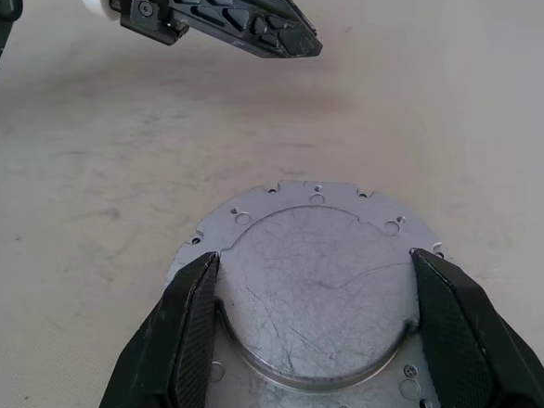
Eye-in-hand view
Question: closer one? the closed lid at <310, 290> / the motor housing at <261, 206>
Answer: closed lid

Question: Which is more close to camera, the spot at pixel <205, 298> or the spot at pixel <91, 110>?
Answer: spot at pixel <205, 298>

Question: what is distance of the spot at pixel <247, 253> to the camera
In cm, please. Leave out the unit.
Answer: 10.6

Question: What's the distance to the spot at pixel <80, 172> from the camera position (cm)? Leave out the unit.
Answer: 19.4

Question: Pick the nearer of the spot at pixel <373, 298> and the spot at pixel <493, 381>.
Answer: spot at pixel <493, 381>

